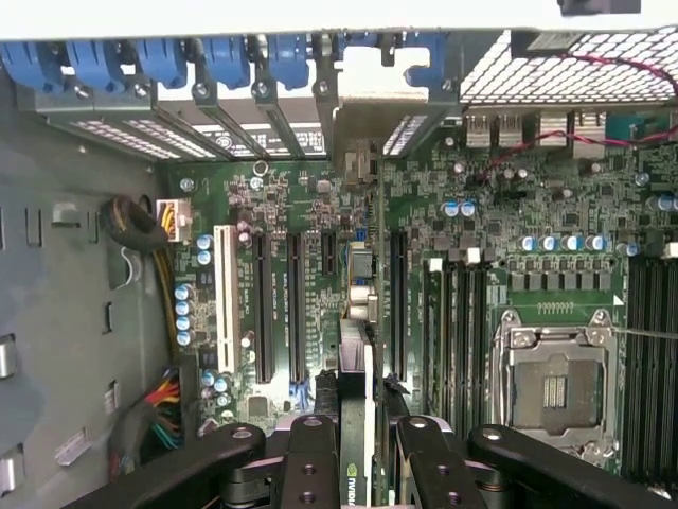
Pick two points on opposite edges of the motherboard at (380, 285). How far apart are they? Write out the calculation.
True size ≈ 27.6 cm
Edges: (175, 267), (628, 307)
Apparent size = √((628 − 175)² + (307 − 267)²) = 455 px
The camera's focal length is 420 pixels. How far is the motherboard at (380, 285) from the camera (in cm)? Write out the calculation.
Depth = focal length × true size ÷ apparent size = 420 × 27.6 ÷ 455 = 25.5 cm
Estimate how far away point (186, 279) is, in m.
0.25
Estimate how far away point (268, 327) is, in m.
0.25
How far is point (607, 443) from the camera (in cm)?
25.4
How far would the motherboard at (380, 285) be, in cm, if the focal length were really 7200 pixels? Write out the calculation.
Depth = focal length × true size ÷ apparent size = 7200 × 27.6 ÷ 455 = 436.7 cm
